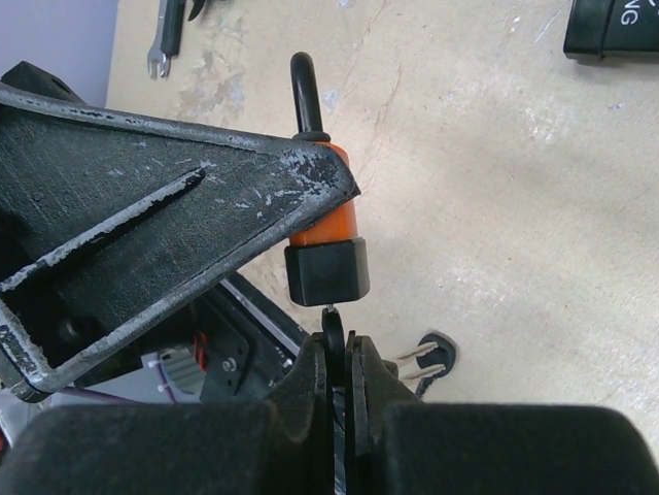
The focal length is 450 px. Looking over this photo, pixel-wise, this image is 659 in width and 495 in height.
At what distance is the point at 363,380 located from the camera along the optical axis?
0.095m

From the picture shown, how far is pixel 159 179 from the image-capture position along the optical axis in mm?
107

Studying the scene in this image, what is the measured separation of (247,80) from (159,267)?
31.7 centimetres

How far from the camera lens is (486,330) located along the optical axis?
27.5 centimetres

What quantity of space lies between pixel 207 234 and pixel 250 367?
338mm

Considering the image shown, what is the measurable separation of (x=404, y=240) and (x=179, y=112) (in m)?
0.284

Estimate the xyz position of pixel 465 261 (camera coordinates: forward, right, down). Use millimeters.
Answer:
(278, 86, 9)

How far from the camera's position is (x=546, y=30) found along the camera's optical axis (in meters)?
0.234

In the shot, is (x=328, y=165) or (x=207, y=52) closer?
(x=328, y=165)

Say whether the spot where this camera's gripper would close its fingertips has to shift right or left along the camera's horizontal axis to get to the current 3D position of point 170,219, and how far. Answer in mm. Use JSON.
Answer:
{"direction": "left", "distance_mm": 42}

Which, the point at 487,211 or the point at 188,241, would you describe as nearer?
the point at 188,241

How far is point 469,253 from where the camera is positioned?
0.276 m

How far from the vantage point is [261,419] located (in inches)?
1.32

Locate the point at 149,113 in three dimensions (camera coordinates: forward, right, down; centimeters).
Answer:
(49.4, -19.5, -14.5)

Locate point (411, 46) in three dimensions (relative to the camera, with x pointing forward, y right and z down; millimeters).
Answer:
(285, 53, -128)

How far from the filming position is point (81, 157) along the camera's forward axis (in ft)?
0.346

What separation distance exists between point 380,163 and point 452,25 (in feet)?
0.313

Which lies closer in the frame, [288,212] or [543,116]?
[288,212]

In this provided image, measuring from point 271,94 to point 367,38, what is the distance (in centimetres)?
9.9

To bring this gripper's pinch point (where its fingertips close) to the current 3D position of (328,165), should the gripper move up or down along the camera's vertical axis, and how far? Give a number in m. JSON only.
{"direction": "up", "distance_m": 0.048}

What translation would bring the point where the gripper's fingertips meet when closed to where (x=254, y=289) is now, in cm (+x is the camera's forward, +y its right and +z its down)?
(26.5, -7.2, 1.0)

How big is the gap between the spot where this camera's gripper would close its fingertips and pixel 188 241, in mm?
62

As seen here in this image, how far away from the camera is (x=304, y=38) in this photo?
0.342 m

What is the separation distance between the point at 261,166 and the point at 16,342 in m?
0.063

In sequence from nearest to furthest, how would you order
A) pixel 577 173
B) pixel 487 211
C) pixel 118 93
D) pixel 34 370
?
pixel 34 370, pixel 577 173, pixel 487 211, pixel 118 93

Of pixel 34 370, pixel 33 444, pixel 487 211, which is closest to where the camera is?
pixel 33 444

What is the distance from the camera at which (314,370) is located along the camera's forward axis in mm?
101
